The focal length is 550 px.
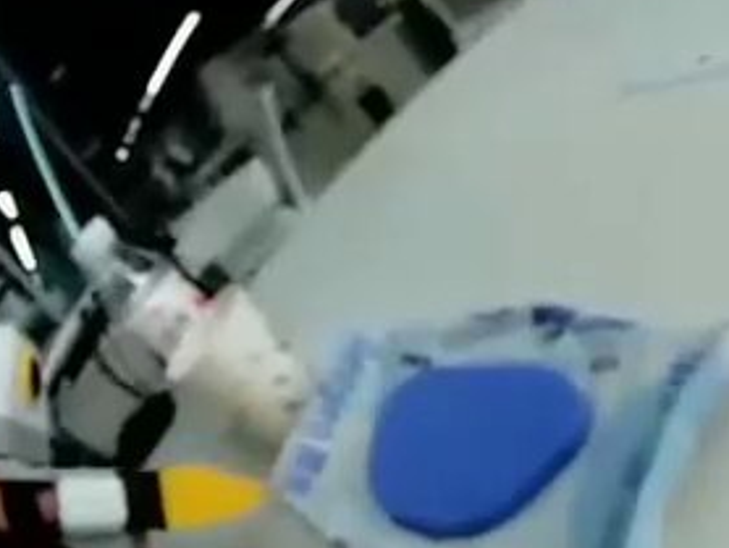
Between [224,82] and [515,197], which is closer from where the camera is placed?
[515,197]

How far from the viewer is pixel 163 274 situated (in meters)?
0.359

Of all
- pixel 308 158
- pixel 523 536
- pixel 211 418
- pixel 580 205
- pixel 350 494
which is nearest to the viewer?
pixel 523 536

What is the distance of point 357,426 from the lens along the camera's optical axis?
0.875ft

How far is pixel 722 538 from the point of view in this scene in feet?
0.368

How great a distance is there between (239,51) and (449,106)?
4470 millimetres

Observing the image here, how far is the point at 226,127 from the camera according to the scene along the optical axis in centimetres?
484.4

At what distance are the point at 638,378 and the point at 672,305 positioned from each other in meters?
0.042

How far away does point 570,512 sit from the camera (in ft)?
0.482

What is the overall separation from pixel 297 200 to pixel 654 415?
148.6 cm

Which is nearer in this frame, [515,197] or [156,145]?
[515,197]

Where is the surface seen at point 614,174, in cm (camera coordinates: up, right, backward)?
(5.8, 13.5, -28.2)

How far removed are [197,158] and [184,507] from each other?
201.48 inches

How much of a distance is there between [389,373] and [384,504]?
0.248ft

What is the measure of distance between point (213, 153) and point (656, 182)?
16.585 feet

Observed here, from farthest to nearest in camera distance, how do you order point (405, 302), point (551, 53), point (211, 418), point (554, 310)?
point (551, 53), point (211, 418), point (405, 302), point (554, 310)

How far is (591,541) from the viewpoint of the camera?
131mm

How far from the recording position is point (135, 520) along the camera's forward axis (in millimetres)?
213

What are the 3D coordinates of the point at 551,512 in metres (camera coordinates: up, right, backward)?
(-0.074, 0.054, -0.153)

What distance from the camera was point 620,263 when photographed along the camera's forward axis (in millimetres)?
225

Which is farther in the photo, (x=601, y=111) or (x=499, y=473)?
(x=601, y=111)

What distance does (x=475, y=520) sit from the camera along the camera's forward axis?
169mm

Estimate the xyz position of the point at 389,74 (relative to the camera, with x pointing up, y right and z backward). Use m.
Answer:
(1.534, 0.107, -4.166)
